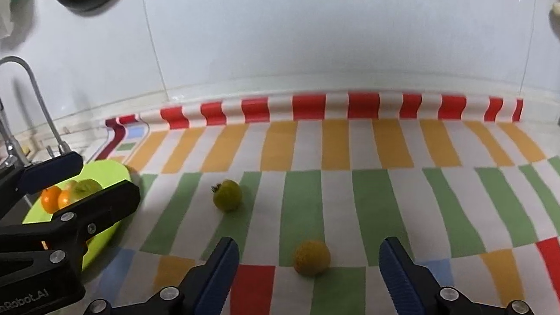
Is the small orange fruit's width under 7 centimetres? Answer yes or no.
Answer: yes
